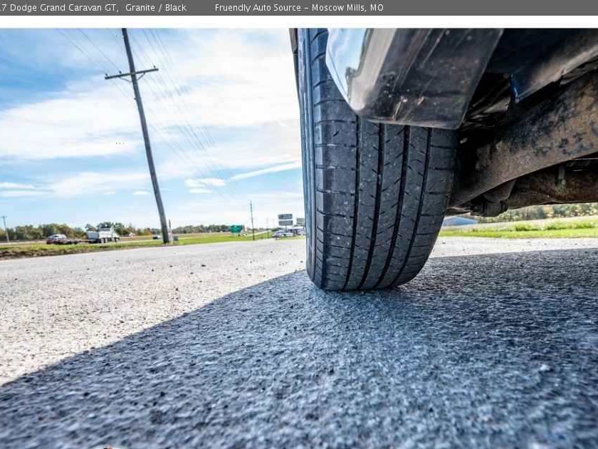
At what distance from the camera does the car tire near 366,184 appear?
About 55.3 cm.

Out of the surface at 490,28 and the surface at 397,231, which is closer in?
The surface at 490,28 is the nearer one.

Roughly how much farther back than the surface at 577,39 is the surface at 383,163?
21.2 cm, approximately.

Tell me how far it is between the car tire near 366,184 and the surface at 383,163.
Straight line: 4.0 cm.

